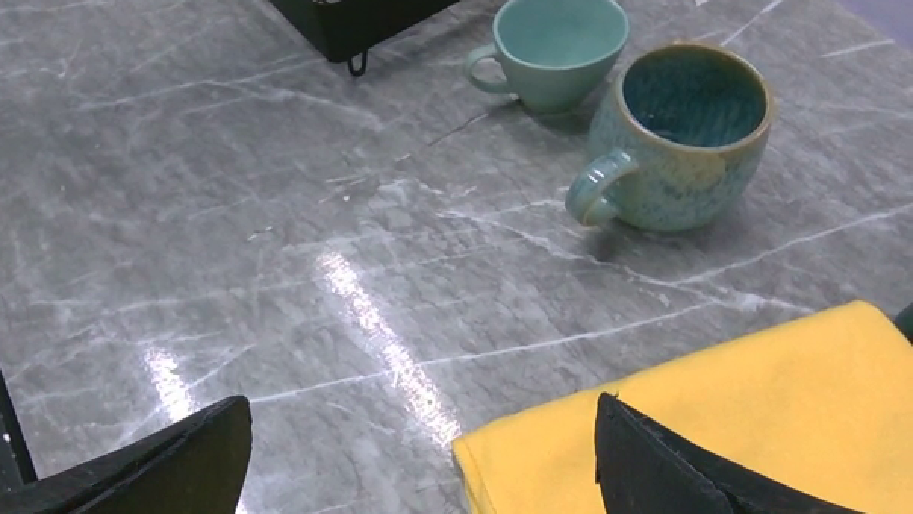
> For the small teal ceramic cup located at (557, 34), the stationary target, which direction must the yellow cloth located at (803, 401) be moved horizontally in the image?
Left
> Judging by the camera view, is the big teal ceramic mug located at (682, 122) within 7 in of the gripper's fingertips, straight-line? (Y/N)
N
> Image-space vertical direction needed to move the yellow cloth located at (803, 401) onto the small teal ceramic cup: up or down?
Up
